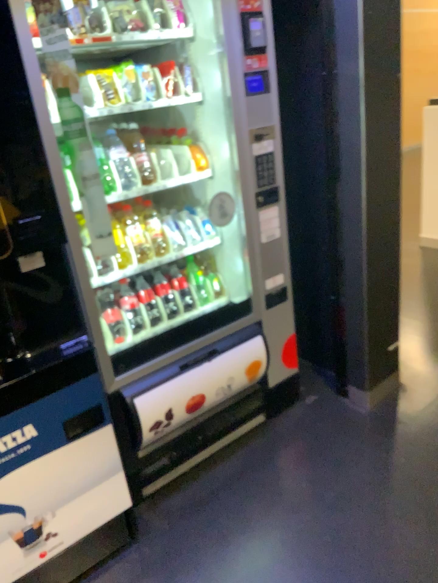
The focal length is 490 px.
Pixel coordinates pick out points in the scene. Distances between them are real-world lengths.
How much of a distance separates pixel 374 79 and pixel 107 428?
1.53m

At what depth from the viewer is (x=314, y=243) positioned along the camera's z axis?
2.25 meters

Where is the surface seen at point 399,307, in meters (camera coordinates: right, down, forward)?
(1.12, 0.14, 3.02)

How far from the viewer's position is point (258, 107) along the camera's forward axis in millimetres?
1777

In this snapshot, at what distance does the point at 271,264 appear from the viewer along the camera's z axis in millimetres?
1939

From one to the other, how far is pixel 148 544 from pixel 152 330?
29.2 inches

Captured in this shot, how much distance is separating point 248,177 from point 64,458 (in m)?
1.12

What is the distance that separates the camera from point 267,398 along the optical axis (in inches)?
86.9

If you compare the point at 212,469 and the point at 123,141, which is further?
the point at 212,469

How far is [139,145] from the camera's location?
1781mm

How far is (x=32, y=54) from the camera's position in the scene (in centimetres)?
122

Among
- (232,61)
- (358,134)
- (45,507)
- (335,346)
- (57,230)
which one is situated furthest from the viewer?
(335,346)

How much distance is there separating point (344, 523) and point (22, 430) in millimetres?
1078

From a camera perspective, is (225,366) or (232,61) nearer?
(232,61)

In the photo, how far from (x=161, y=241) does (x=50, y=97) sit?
2.24 ft

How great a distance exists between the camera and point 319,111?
2.00 m

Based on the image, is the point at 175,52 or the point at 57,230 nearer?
the point at 57,230

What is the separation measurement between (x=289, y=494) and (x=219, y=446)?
0.36 metres

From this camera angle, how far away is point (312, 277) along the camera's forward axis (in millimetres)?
2332

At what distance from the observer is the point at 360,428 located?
2.08 meters

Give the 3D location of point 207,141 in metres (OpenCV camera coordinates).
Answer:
(-0.04, -0.54, 1.85)

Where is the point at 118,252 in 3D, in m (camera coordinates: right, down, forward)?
(-0.37, -0.12, 1.83)

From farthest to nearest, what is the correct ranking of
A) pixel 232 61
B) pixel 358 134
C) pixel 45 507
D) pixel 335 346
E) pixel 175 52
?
pixel 335 346 > pixel 175 52 > pixel 358 134 > pixel 232 61 > pixel 45 507
